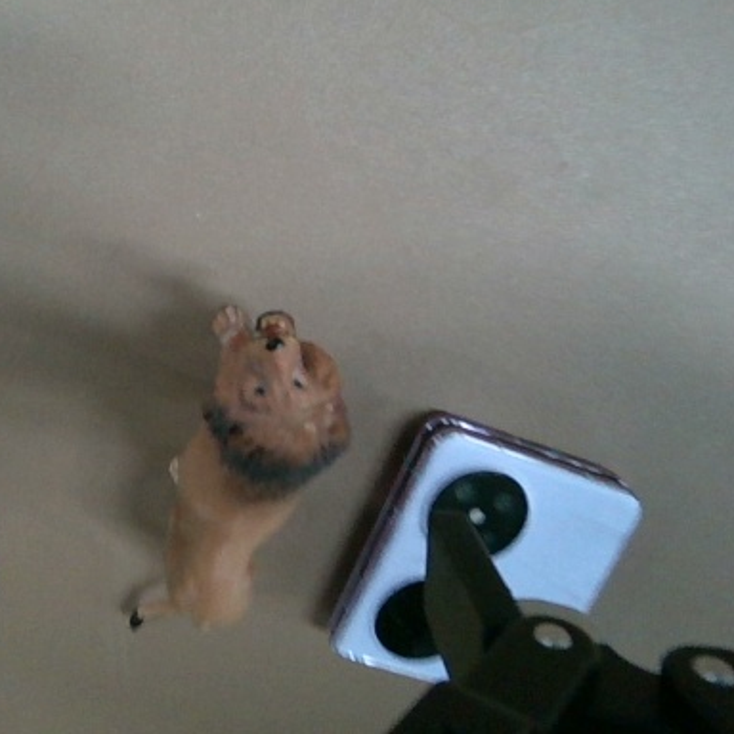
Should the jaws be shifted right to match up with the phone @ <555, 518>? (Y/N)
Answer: Y.
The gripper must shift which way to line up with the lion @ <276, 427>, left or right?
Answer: right
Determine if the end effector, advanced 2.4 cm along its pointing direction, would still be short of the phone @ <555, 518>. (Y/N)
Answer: Y.
